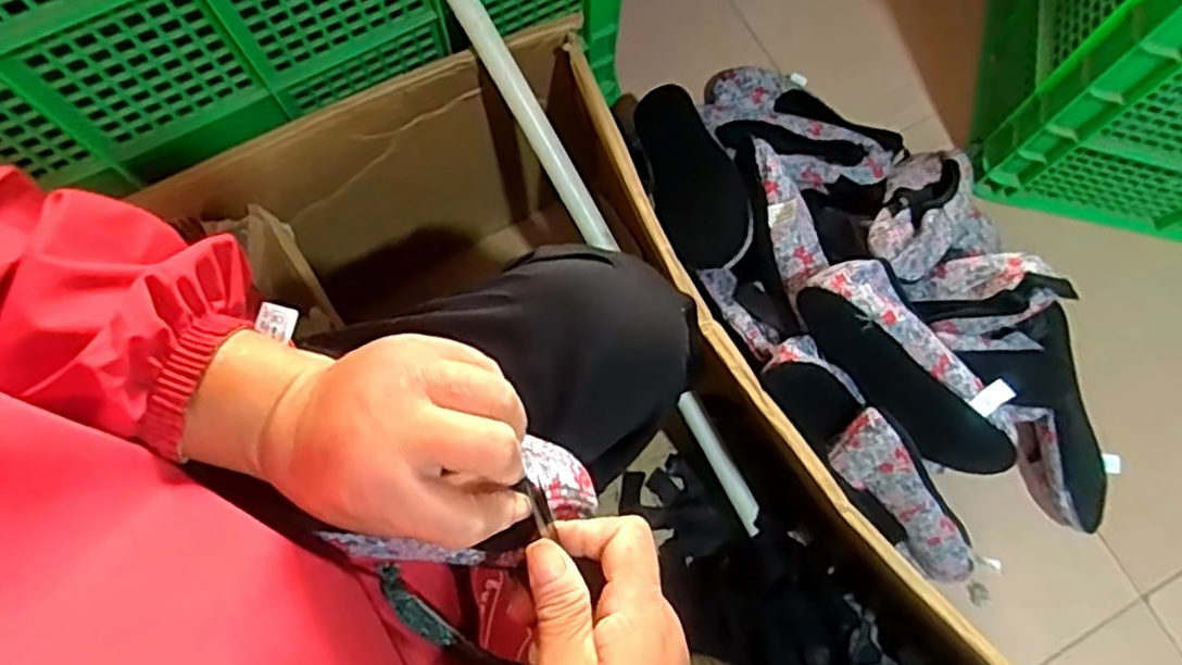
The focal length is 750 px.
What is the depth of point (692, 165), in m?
0.748
